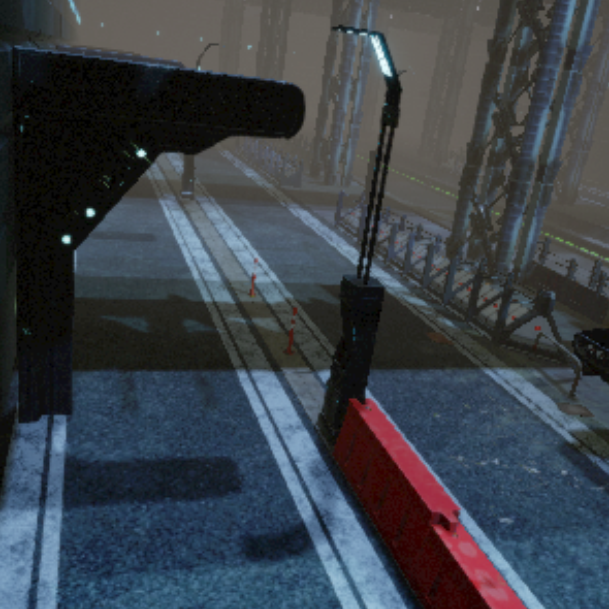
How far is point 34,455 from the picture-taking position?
8525 mm

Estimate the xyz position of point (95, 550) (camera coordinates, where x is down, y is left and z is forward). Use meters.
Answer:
(2.67, 2.26, 7.06)

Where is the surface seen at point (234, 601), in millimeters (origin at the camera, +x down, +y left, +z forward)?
(3032, 718, 6645)

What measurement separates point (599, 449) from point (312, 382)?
483cm

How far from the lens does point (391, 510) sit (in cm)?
776

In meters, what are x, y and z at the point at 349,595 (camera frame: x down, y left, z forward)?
(3.10, -0.48, 6.95)

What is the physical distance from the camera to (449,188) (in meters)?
42.3

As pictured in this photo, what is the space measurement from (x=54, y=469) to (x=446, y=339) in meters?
9.03

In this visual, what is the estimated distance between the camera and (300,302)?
51.6 feet

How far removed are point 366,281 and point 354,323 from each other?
0.60 m

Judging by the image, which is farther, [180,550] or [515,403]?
[515,403]

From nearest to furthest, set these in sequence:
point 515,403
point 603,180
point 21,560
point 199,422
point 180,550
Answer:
1. point 21,560
2. point 180,550
3. point 199,422
4. point 515,403
5. point 603,180

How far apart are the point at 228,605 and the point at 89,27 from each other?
3358 inches

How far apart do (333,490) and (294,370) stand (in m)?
3.56

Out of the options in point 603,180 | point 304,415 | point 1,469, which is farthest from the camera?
point 603,180

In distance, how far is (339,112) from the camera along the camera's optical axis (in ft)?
104

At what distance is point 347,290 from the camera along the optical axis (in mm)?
9145

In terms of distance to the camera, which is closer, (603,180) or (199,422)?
(199,422)

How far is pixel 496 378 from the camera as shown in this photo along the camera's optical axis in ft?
42.6

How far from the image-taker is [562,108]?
1805 cm

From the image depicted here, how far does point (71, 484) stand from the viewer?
8.06 meters

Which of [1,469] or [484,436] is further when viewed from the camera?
[484,436]

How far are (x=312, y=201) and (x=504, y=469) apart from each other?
20.1 metres
